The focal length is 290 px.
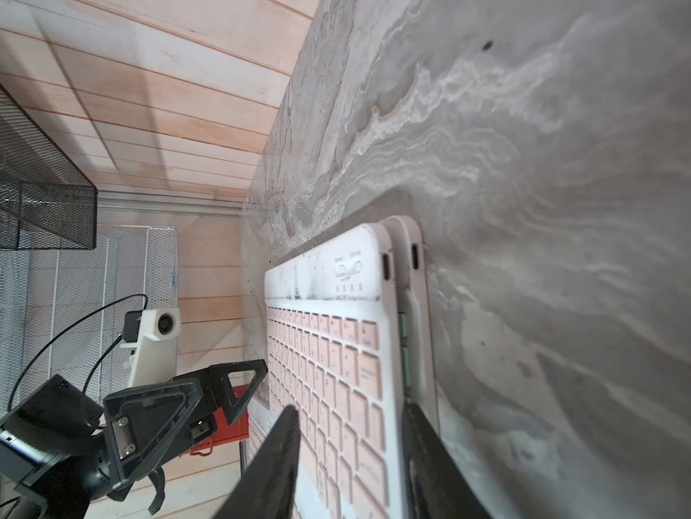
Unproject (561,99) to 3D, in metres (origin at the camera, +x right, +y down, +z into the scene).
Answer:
(0.050, -0.034, 0.065)

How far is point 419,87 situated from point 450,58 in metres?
0.015

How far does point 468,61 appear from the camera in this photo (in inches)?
3.48

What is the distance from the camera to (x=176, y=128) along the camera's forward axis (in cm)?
43.1

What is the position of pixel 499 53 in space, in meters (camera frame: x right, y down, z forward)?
(0.043, -0.054, 0.079)

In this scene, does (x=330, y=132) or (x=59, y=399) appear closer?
(x=330, y=132)

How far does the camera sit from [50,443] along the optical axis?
0.265 m

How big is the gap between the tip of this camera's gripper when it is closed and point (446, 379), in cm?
3.4

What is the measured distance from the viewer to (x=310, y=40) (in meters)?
0.223

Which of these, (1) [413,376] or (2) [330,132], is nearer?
(1) [413,376]

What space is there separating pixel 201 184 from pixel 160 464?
51.1 cm

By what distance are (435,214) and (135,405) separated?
26.5 cm

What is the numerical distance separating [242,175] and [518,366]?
0.604 meters

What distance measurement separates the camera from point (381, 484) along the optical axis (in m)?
0.112

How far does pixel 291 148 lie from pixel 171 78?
0.186 meters

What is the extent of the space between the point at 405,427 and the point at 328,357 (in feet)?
0.278

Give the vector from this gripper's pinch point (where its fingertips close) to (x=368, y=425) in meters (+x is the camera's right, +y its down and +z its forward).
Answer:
(0.007, 0.018, 0.030)

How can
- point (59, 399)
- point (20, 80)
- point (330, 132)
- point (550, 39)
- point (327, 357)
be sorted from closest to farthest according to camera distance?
point (550, 39)
point (327, 357)
point (330, 132)
point (59, 399)
point (20, 80)

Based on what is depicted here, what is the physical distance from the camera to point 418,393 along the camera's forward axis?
0.105 meters

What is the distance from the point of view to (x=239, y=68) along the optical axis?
32.2 centimetres

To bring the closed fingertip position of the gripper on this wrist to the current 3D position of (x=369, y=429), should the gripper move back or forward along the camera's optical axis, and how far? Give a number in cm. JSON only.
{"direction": "forward", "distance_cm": 3.1}

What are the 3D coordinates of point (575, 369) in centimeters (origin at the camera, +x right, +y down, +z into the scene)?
(5.2, 2.3, 6.4)

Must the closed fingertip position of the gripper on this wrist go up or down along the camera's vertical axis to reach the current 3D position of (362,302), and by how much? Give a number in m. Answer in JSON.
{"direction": "up", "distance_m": 0.032}

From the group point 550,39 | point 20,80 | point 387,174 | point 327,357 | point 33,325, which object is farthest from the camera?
point 33,325

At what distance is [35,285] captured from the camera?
0.572 meters

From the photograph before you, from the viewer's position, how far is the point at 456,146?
93 millimetres
